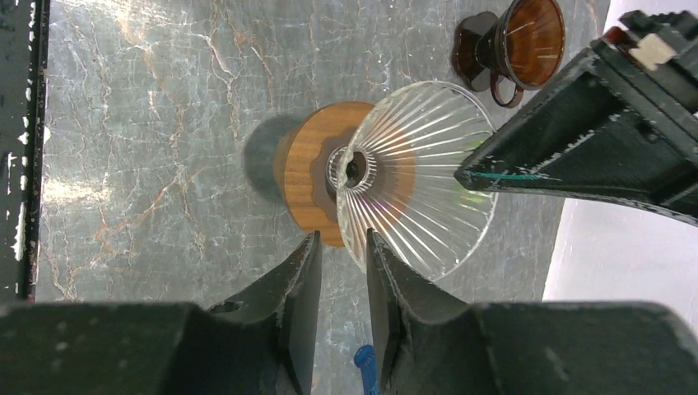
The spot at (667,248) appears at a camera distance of 51.2 cm.
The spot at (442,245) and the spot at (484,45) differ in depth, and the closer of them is the spot at (442,245).
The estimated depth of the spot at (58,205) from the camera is 28.2 cm.
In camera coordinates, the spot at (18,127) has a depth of 26.3 cm.
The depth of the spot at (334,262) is 41.3 cm.
